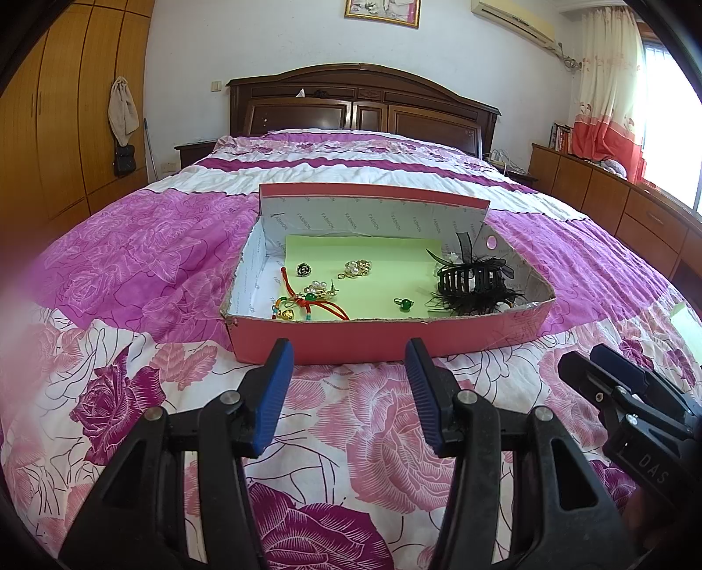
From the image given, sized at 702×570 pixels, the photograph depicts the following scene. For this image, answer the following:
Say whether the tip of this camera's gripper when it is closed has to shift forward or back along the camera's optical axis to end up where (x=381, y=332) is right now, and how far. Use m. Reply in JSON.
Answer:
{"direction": "forward", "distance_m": 0.035}

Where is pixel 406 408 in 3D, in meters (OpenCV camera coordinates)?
(0.040, 0.085, 0.159)

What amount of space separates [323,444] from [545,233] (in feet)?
1.911

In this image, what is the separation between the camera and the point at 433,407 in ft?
0.240

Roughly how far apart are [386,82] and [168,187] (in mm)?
1701

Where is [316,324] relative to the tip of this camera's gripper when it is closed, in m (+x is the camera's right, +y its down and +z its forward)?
(-0.017, -0.008, 0.026)

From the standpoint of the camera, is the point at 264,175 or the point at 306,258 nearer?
the point at 306,258

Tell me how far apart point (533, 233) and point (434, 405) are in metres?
0.534

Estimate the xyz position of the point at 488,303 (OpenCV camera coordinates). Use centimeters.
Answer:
(12.6, 2.1, 21.5)

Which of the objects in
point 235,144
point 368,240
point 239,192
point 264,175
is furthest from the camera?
point 235,144

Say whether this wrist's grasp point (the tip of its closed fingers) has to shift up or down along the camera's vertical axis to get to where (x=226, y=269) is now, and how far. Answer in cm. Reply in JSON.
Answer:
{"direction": "up", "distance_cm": 4.5}

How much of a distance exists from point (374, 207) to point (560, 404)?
0.268 m

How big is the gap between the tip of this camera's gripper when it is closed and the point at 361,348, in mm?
47

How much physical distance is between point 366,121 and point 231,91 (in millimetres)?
1022

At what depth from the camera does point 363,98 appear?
1.593m

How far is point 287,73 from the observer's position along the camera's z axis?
1455 millimetres

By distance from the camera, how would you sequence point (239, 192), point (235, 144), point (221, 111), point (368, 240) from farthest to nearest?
point (221, 111) > point (235, 144) > point (239, 192) > point (368, 240)

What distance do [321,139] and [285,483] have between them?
1.496 m

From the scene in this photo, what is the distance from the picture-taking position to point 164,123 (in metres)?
1.561

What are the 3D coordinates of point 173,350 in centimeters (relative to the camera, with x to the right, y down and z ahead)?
(-13.5, 5.5, 17.4)

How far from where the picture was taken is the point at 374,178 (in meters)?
0.658

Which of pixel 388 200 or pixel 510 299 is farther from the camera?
pixel 388 200

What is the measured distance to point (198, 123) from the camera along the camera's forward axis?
161.6cm

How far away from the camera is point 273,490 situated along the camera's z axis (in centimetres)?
10.3

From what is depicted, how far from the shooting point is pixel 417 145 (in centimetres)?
132.7

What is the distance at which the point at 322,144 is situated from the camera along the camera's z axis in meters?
1.245

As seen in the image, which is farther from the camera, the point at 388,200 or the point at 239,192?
the point at 239,192
